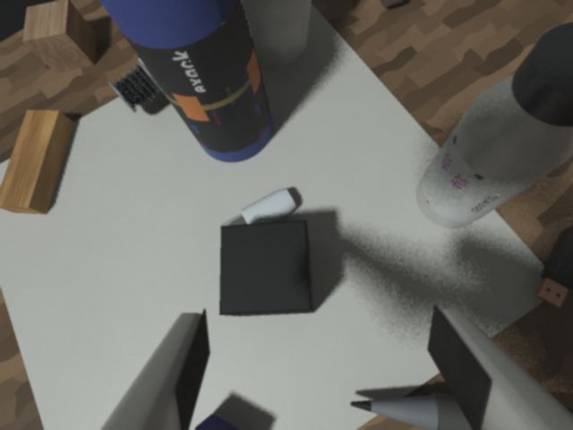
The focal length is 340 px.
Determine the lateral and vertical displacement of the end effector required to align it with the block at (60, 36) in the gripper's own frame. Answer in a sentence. Move 17.3 cm left and 10.5 cm up to align with the block at (60, 36).
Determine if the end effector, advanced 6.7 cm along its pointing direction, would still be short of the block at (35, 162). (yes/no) Yes.
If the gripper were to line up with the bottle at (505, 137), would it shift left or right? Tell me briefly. Right for the bottle at (505, 137).
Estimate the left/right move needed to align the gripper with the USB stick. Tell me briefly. About 14.1 cm right.
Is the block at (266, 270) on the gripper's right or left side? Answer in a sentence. I'd say left.
